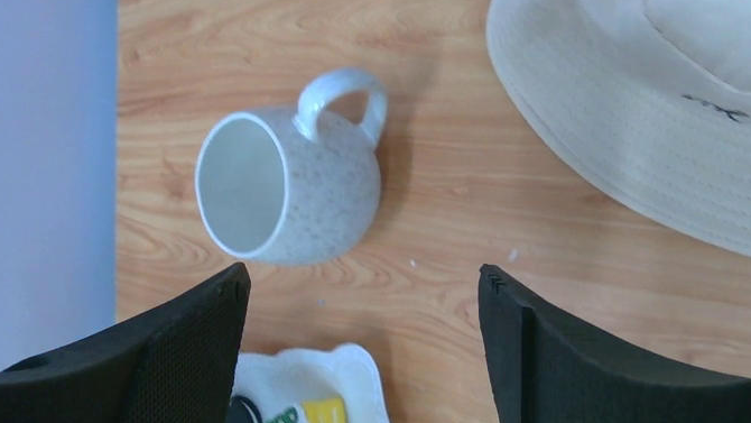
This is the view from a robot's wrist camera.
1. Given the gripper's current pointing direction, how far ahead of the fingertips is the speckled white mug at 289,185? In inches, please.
3.3 in
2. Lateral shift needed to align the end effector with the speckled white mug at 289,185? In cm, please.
left by 4.1 cm
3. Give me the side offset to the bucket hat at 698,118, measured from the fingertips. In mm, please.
right by 137 mm
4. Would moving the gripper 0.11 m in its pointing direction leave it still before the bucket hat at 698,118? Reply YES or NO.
NO
